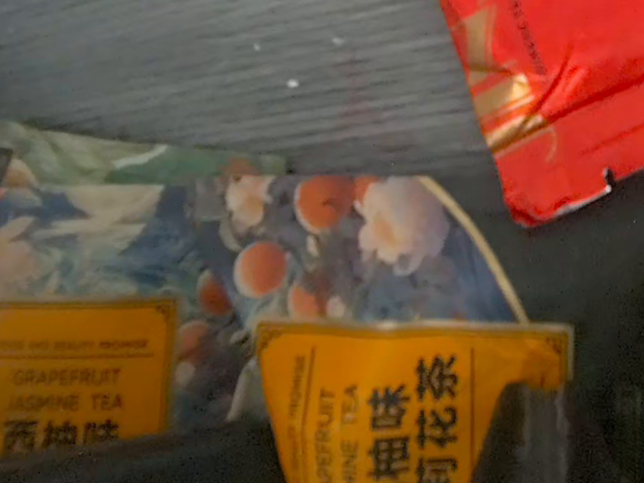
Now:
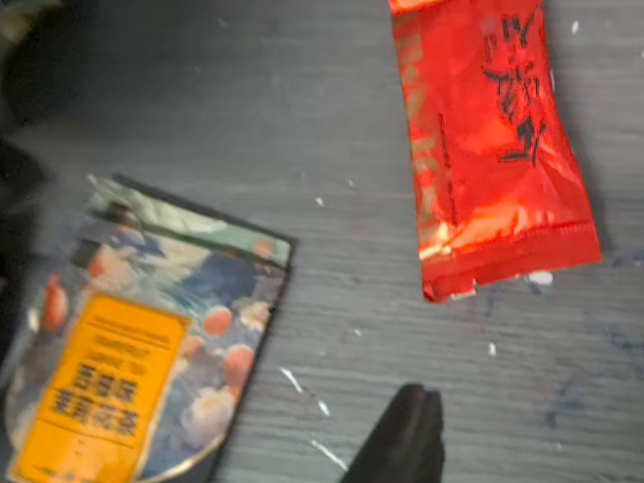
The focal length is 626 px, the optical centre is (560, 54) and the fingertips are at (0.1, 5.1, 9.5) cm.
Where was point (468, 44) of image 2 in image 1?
out of view
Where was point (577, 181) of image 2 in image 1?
out of view
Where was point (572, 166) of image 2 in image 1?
out of view
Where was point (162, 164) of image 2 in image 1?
[36, 81]
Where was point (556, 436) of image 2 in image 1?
out of view
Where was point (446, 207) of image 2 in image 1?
[515, 42]
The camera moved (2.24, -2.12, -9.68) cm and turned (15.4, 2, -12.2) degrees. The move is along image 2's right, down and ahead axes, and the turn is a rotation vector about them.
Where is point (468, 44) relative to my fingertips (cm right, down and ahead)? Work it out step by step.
Match in image 1: out of view, so can't triangulate
Depth ≈ 21.0 cm
Right of the camera = (x − centre x) × depth / focal length = (468 − 560) × 21.0 / 626 = -3.1 cm
Down from the camera = (y − centre y) × depth / focal length = (44 − 54) × 21.0 / 626 = -0.3 cm
From the fingertips = (right, down, depth) − fingertips = (-3.1, -0.3, 21.0) − (0.1, 5.1, 9.5) = (-3.2, -5.4, 11.5) cm
Between the fingers? no
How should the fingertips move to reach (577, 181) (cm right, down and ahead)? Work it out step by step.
Match in image 1: out of view, so can't triangulate
Depth ≈ 18.5 cm
Right of the camera ≈ 0.5 cm
Down from the camera ≈ 3.5 cm
From the fingertips = (right, down, depth) − fingertips = (0.5, 3.5, 18.5) − (0.1, 5.1, 9.5) = (0.4, -1.6, 9.0) cm
Between the fingers? no
